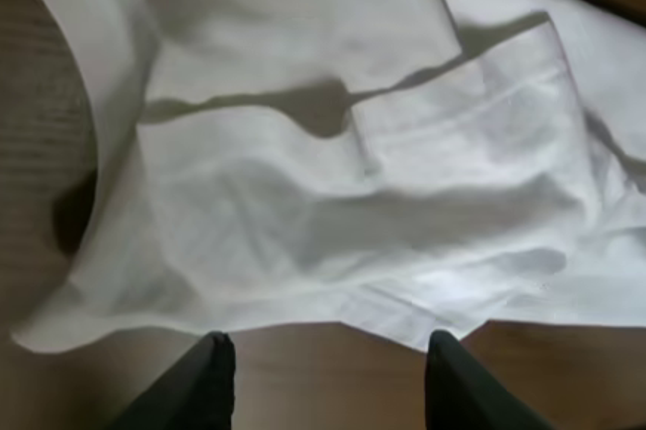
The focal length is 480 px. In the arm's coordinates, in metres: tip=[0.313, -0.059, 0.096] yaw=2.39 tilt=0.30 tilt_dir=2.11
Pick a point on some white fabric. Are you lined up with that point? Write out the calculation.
White fabric: at (503, 193)
Where the gripper would land: (251, 164)
Offset right in the picture ≈ 0.100 m
Offset up in the picture ≈ -0.024 m
Picture right, in the arm's axes = (cos(yaw), sin(yaw)) = (cos(2.39), sin(2.39)) = (-0.731, 0.683)
Picture up, in the arm's axes = (-sin(yaw), cos(yaw)) = (-0.683, -0.731)
Move = offset right · picture right + offset up · picture up = 0.100 · (-0.731, 0.683) + (-0.024) · (-0.683, -0.731) = (-0.057, 0.086) m
New position = tip + move = (0.313, -0.059) + (-0.057, 0.086) = (0.256, 0.027) m
Distance to move = √((-0.057)² + 0.086²) = 0.103 m
Lined up (within 0.02 m)? 0.103 ≥ 0.02, so no
